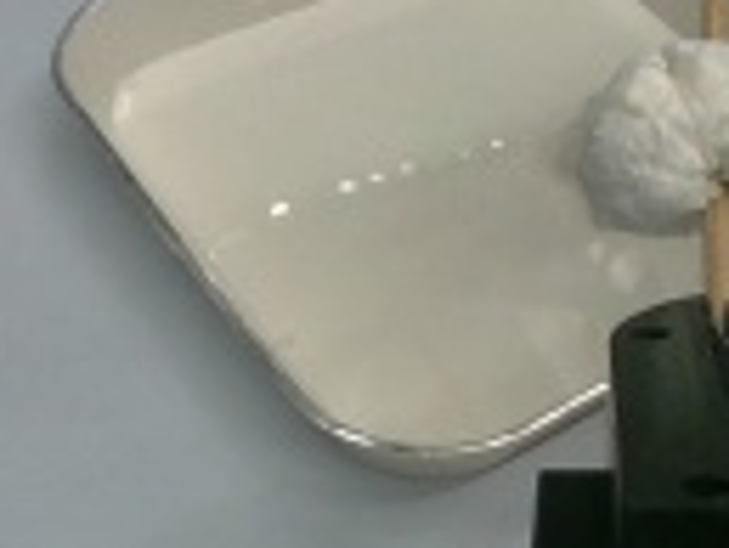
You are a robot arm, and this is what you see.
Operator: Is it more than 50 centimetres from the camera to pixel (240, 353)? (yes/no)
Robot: no
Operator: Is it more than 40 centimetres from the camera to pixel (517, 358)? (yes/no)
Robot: no
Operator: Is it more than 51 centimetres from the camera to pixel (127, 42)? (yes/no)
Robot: no
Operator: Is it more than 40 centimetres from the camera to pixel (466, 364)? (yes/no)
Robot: no
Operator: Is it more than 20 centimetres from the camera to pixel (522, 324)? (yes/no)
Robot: yes
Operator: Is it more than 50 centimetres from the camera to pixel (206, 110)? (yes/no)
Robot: no
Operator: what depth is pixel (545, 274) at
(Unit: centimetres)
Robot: 25.9 centimetres
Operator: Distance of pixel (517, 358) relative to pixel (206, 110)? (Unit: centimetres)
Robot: 9.9 centimetres
